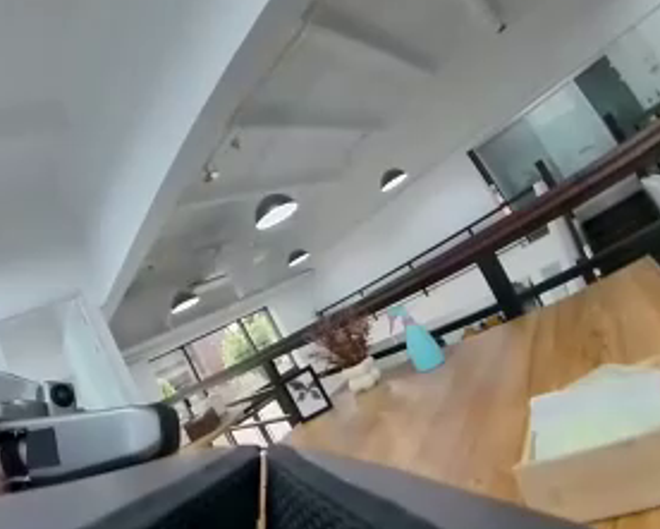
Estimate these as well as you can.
Question: For the spot at 5,199 and the spot at 101,432, how much farther from the camera is the first in m?
Answer: Roughly 3.19 m.

Question: How much distance lies between the spot at 27,149 and the spot at 101,432, point to point in m?
Answer: ~4.58 m

Question: What's the range from the camera to the spot at 223,274 in m?
Answer: 7.56 m, roughly.

Question: depth from camera for the spot at 577,94
(in m)
Answer: Roughly 6.99 m.

Question: Tell me the depth offset from the spot at 144,163 to the spot at 68,140. (in m)
Answer: Around 0.81 m deeper.

